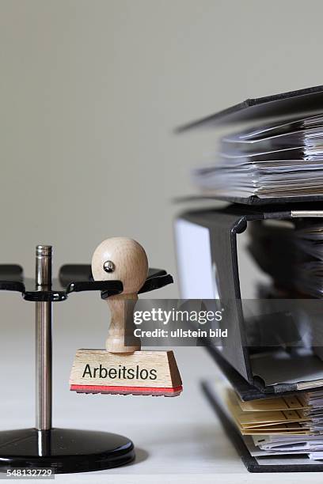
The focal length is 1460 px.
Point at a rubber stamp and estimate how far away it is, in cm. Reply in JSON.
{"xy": [120, 337], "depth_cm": 79.0}
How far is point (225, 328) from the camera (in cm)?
84.2
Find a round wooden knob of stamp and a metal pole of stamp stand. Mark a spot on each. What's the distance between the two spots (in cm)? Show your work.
Round wooden knob of stamp: pixel (132, 280), depth: about 79.0 cm
Metal pole of stamp stand: pixel (43, 348), depth: about 82.2 cm
Difference across the image: about 6.4 cm
Depth difference = 82.2 - 79.0 = 3.2 cm
Straight-line distance = sqrt(difference across the image^2 + depth difference^2) = sqrt(6.4^2 + 3.2^2) = 7.2 cm
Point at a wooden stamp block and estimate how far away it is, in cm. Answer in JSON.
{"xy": [126, 372], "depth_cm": 78.3}
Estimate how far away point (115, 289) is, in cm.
78.7
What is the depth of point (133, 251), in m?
0.790
